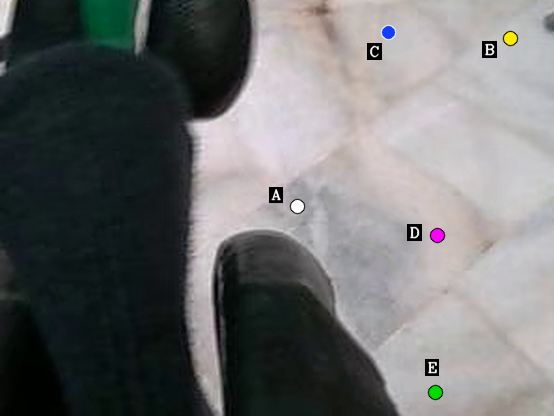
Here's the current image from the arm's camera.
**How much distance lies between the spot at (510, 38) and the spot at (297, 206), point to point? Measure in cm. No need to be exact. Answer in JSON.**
{"estimate_cm": 45}

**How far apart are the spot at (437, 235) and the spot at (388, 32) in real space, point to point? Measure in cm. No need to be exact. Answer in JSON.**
{"estimate_cm": 37}

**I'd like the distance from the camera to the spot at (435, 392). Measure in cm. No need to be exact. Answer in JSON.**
{"estimate_cm": 90}

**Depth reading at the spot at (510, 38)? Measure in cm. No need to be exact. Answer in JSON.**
{"estimate_cm": 118}

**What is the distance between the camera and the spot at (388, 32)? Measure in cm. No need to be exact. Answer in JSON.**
{"estimate_cm": 119}

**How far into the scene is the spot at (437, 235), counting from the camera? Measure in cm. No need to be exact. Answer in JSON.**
{"estimate_cm": 101}

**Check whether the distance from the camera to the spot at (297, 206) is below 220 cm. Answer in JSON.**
{"estimate": true}

